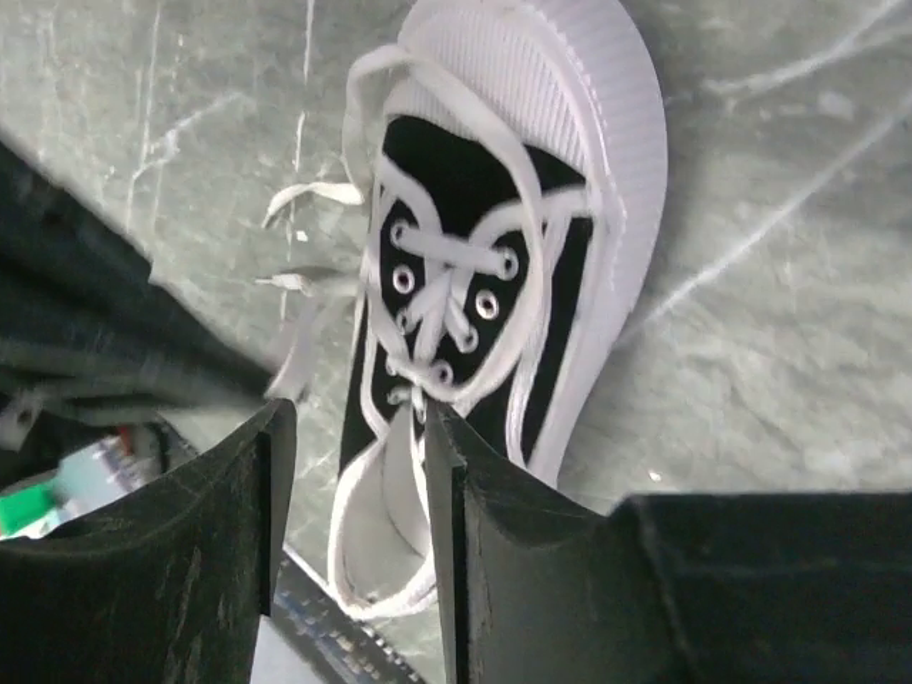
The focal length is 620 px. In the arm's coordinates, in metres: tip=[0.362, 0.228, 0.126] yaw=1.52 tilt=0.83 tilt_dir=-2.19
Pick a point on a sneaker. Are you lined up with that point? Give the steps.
Sneaker: pixel (512, 124)
Spot straight below the gripper: (517, 325)
Gap right in the image ≈ -0.011 m
Gap up in the image ≈ 0.060 m
Image right, in the arm's axes = (cos(yaw), sin(yaw)) = (cos(1.52), sin(1.52)) = (0.051, 0.999)
Image up, in the arm's axes = (-sin(yaw), cos(yaw)) = (-0.999, 0.051)
Move = gap right · image right + gap up · image up = -0.011 · (0.051, 0.999) + 0.060 · (-0.999, 0.051) = (-0.061, -0.008) m
Goal = tip + move = (0.362, 0.228) + (-0.061, -0.008) = (0.301, 0.220) m
Length of the move = √((-0.061)² + (-0.008)²) = 0.062 m
Lined up (within 0.02 m)? 0.062 ≥ 0.02, so no
